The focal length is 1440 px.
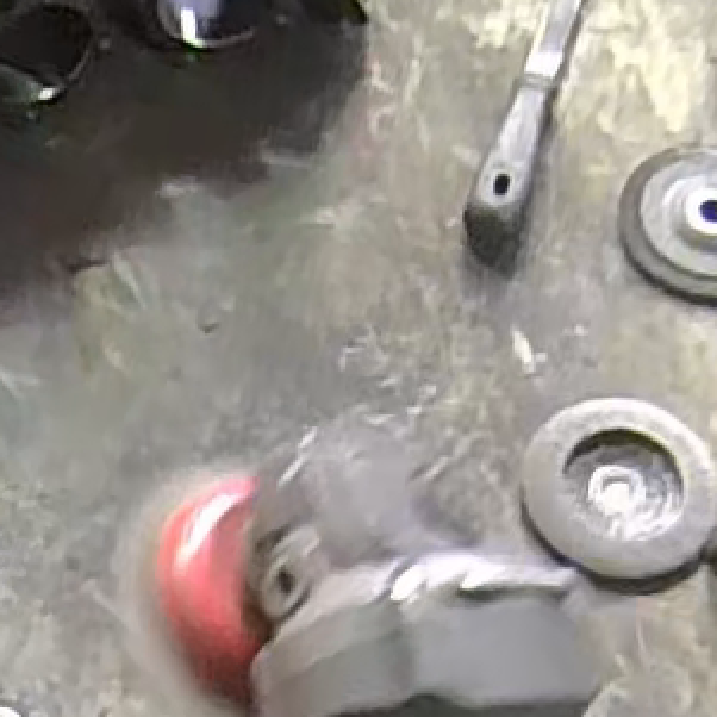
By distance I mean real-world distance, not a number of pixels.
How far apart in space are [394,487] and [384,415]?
1.302ft

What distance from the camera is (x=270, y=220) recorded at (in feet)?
2.648

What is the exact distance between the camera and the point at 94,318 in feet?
2.500

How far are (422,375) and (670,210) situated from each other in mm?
176

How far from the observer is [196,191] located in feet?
2.672

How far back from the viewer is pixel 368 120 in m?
0.853

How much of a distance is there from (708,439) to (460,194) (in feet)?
0.631

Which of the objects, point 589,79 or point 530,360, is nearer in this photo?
point 530,360

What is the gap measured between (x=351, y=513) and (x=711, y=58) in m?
0.628

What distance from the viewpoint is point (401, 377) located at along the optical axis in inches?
30.26

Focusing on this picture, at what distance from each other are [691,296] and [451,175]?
0.149m

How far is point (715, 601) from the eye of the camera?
0.716 metres

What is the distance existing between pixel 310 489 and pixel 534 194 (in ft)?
1.673

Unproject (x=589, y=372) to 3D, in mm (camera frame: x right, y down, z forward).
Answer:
(122, 9, 780)

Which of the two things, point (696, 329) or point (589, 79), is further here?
point (589, 79)

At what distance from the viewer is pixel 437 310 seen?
0.790 meters

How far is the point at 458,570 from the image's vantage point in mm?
319

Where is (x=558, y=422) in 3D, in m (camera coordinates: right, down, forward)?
(0.103, 0.034, 0.757)

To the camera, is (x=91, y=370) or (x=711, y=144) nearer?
(x=91, y=370)

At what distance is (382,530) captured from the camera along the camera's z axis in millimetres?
344

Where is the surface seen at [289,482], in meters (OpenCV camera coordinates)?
(-0.017, 0.031, 0.355)
